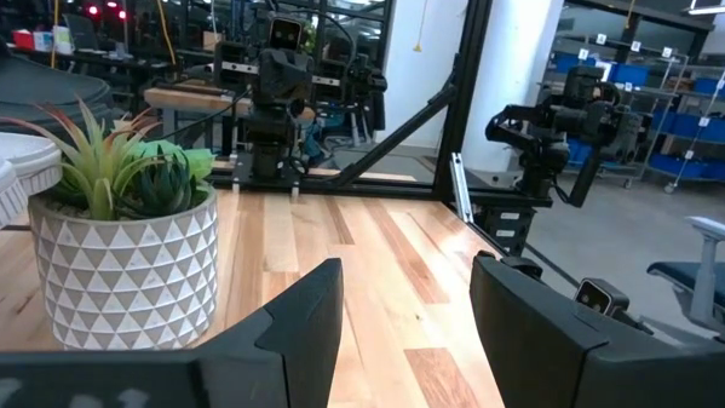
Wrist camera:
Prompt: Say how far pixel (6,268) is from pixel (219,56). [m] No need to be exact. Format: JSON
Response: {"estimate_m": 0.36}

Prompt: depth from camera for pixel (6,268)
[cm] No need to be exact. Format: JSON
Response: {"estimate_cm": 41}

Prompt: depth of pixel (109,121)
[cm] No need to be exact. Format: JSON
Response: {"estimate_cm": 32}

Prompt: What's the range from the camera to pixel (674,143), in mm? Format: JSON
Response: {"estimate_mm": 5110}

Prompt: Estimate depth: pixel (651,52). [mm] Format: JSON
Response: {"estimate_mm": 4700}

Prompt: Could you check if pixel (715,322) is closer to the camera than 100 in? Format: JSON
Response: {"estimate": true}

